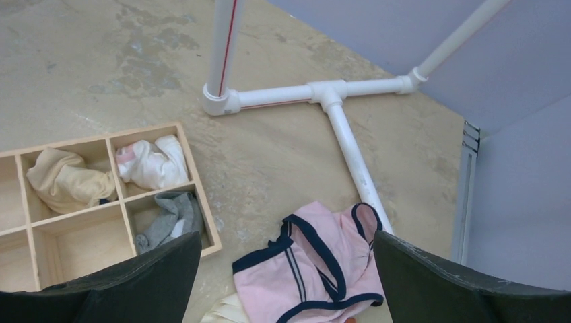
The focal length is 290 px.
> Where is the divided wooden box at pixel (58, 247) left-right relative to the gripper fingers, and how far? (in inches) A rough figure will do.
9 inches to the left, approximately.
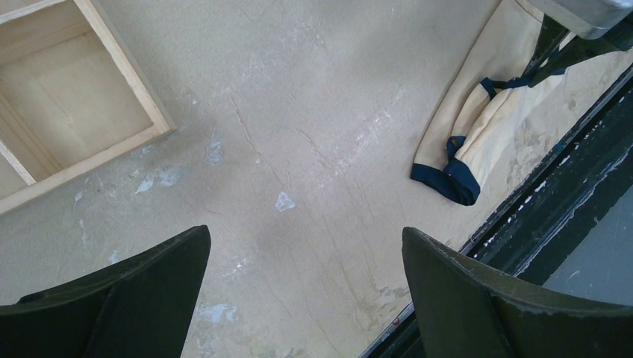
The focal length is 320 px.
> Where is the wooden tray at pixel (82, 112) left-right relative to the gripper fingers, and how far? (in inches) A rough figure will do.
6 inches to the left, approximately.
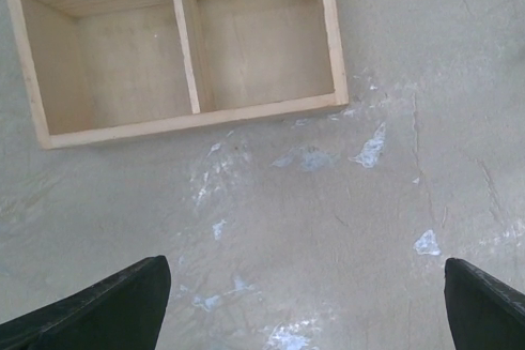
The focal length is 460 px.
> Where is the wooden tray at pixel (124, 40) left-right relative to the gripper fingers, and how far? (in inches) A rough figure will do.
5 inches to the left, approximately.
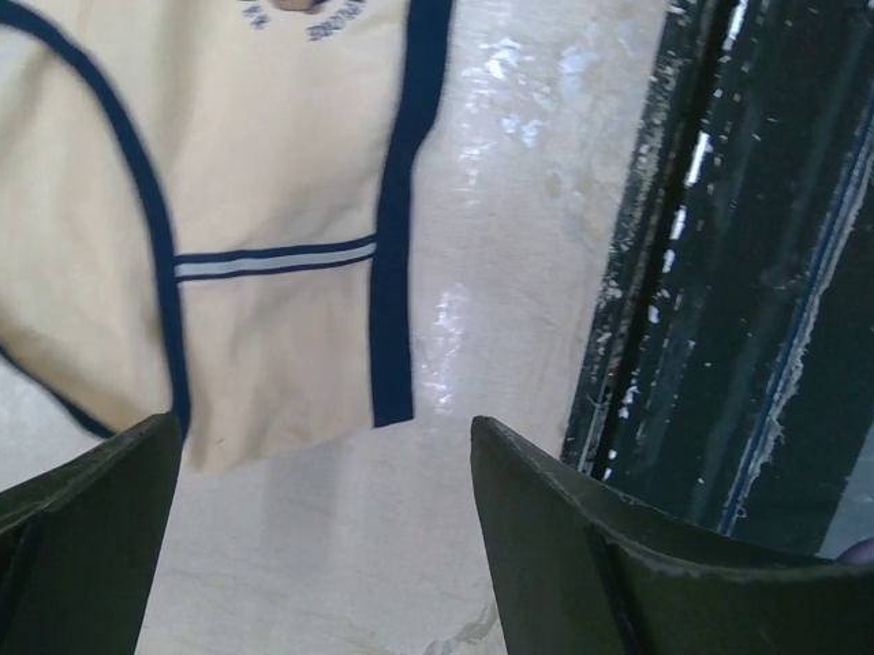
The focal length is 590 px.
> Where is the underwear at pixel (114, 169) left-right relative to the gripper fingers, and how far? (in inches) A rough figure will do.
3 inches to the left, approximately.
